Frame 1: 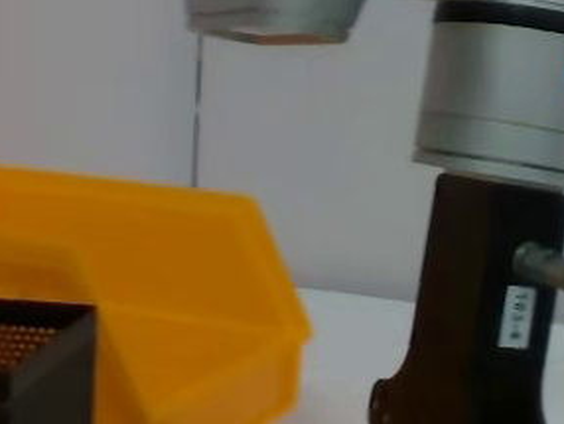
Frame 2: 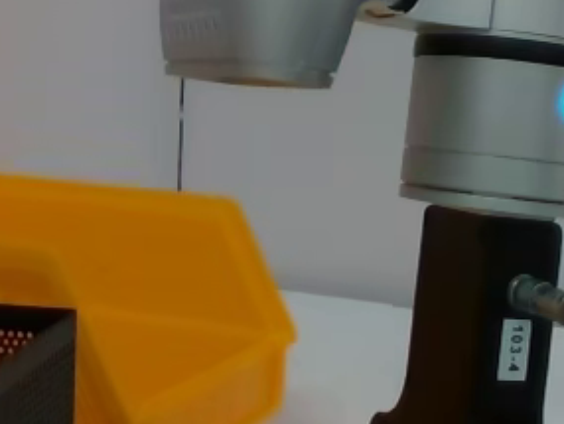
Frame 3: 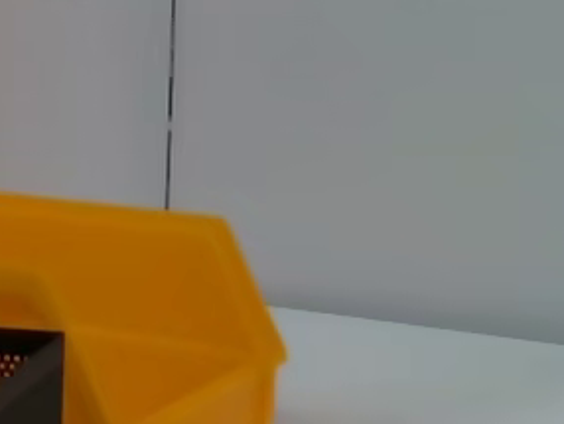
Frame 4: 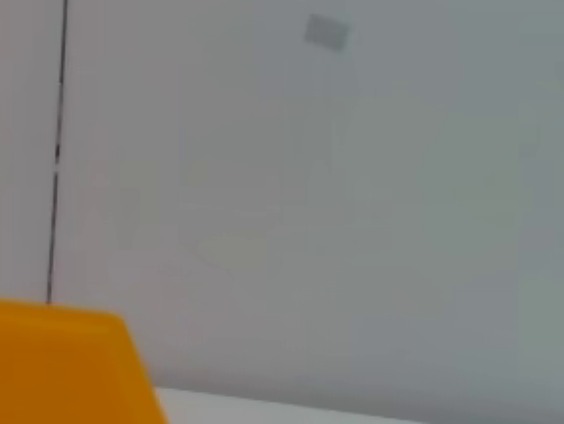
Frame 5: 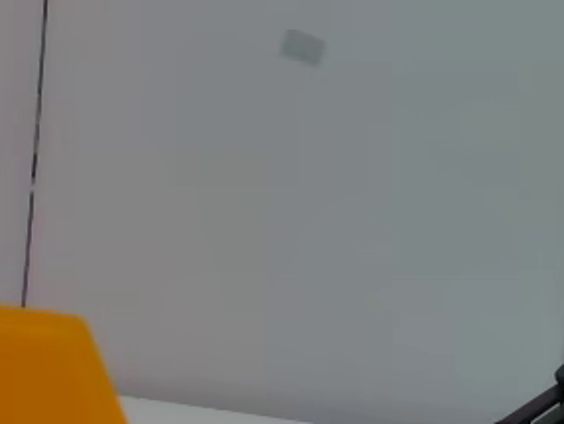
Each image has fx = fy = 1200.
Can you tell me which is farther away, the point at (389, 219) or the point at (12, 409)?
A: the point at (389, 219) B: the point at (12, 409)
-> A: the point at (389, 219)
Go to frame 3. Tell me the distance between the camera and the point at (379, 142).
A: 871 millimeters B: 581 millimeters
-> A: 871 millimeters
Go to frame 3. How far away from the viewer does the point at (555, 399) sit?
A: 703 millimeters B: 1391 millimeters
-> A: 703 millimeters
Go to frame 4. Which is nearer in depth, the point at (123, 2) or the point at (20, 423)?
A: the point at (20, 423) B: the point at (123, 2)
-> A: the point at (20, 423)
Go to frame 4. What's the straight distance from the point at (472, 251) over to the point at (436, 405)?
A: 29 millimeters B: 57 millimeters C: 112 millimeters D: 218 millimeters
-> C: 112 millimeters
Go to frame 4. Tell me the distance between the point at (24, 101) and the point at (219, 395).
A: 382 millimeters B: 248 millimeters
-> B: 248 millimeters
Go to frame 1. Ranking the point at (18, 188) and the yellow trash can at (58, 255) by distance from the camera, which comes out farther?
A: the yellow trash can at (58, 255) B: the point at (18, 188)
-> B: the point at (18, 188)
